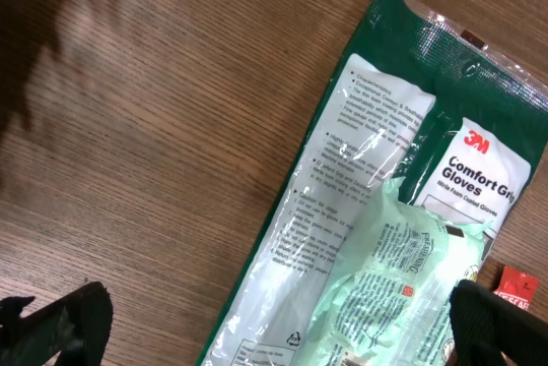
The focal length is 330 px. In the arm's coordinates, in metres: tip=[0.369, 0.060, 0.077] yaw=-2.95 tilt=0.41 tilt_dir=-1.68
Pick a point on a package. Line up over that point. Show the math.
Package: pixel (411, 71)
Where the gripper would land: (261, 234)
Offset right in the picture ≈ 0.082 m
Offset up in the picture ≈ 0.090 m
Picture right, in the arm's axes = (cos(yaw), sin(yaw)) = (cos(-2.95), sin(-2.95)) = (-0.982, -0.190)
Picture up, in the arm's axes = (-sin(yaw), cos(yaw)) = (0.190, -0.982)
Move = offset right × picture right + offset up × picture up = 0.082 × (-0.982, -0.190) + 0.090 × (0.190, -0.982) = (-0.063, -0.104) m
Goal = tip + move = (0.369, 0.060) + (-0.063, -0.104) = (0.306, -0.044) m
Length of the move = √((-0.063)² + (-0.104)²) = 0.122 m
Lined up to begin with (within 0.02 m)? 0.122 ≥ 0.02, so no
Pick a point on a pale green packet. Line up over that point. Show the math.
Pale green packet: pixel (409, 253)
Where the gripper would land: (261, 234)
Offset right in the picture ≈ 0.066 m
Offset up in the picture ≈ -0.002 m
Picture right, in the arm's axes = (cos(yaw), sin(yaw)) = (cos(-2.95), sin(-2.95)) = (-0.982, -0.190)
Picture up, in the arm's axes = (-sin(yaw), cos(yaw)) = (0.190, -0.982)
Move = offset right × picture right + offset up × picture up = 0.066 × (-0.982, -0.190) + (-0.002) × (0.190, -0.982) = (-0.065, -0.011) m
Goal = tip + move = (0.369, 0.060) + (-0.065, -0.011) = (0.304, 0.049) m
Length of the move = √((-0.065)² + (-0.011)²) = 0.066 m
Lined up to begin with (within 0.02 m)? 0.066 ≥ 0.02, so no
